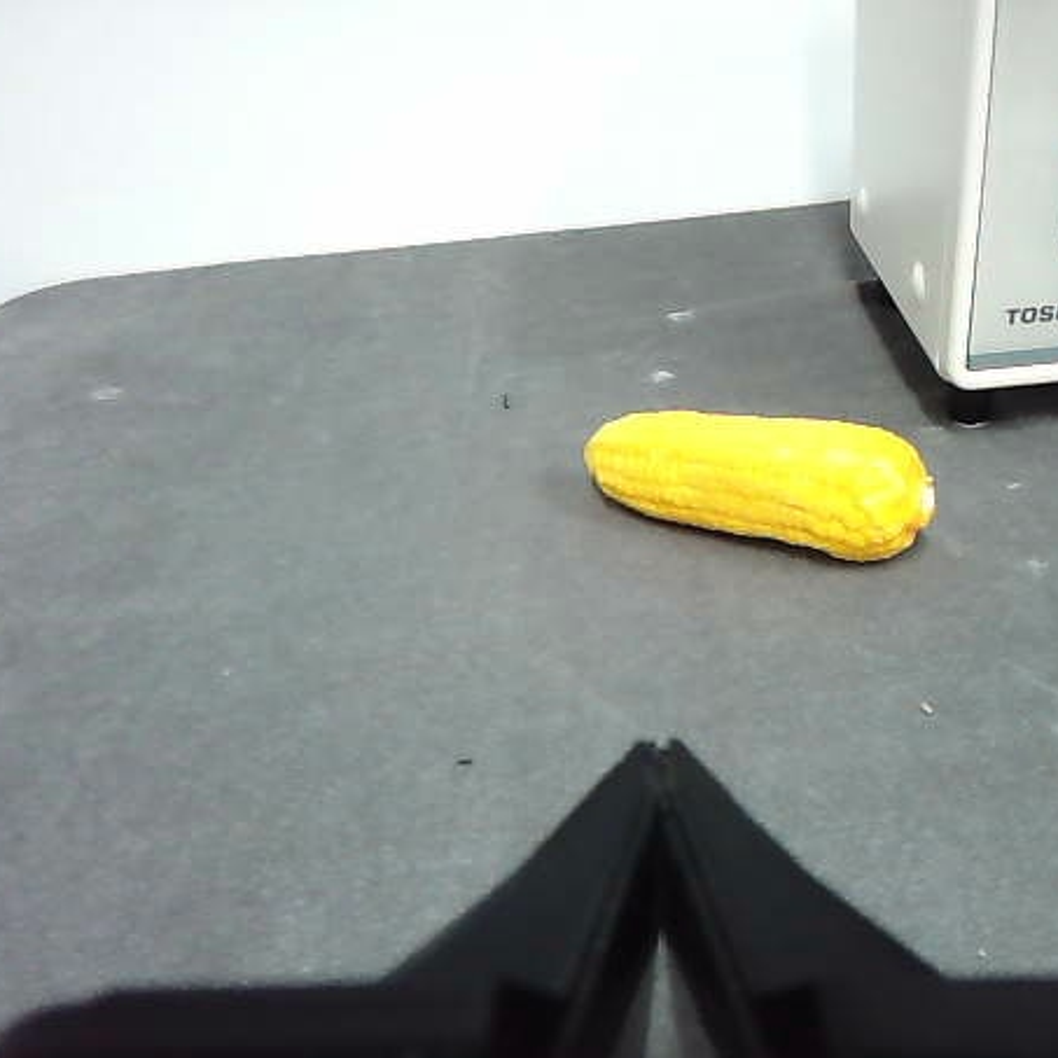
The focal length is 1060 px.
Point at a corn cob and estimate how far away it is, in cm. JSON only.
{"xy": [839, 489], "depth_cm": 34.4}
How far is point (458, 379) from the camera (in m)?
0.527
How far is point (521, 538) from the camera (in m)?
0.396
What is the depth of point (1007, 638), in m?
0.324
